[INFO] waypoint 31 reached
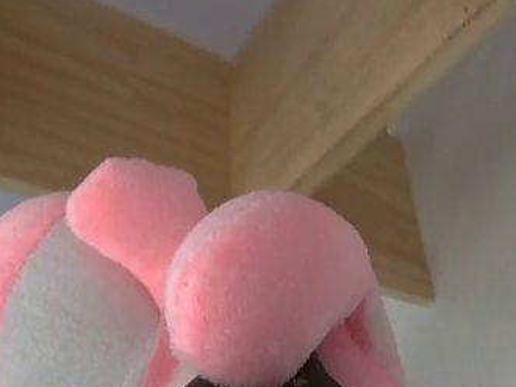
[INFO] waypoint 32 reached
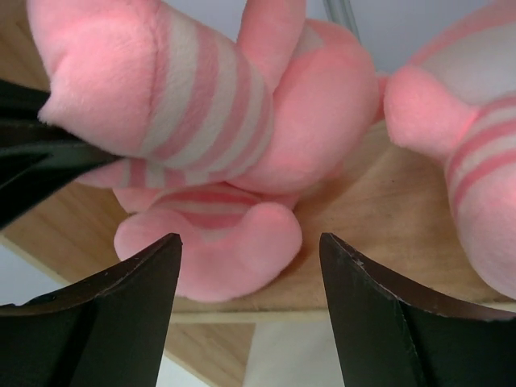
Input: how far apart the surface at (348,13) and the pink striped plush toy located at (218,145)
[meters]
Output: The distance is about 0.540 m.
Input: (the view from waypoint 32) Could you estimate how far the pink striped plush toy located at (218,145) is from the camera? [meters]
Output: The depth is 0.122 m.
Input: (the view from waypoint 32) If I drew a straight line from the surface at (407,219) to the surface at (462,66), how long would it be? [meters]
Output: The distance is about 0.089 m.
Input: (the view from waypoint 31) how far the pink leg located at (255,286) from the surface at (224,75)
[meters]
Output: About 0.484 m, straight-line.
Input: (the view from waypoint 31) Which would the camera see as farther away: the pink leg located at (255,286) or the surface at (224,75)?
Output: That's the surface at (224,75).
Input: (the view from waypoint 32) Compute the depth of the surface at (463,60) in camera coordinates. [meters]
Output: It's roughly 0.140 m from the lens.
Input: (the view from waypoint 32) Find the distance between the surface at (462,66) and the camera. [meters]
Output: About 0.139 m from the camera.
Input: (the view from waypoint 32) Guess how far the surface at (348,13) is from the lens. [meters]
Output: Looks like 0.540 m.
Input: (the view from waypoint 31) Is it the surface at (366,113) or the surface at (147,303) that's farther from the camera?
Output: I'd go with the surface at (366,113).
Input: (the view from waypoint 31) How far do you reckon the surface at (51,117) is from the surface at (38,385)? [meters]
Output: Roughly 0.329 m.
